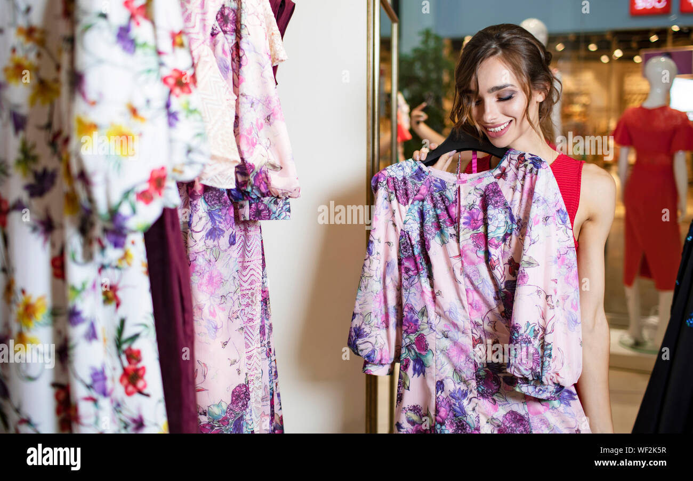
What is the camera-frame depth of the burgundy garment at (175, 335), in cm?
83.7
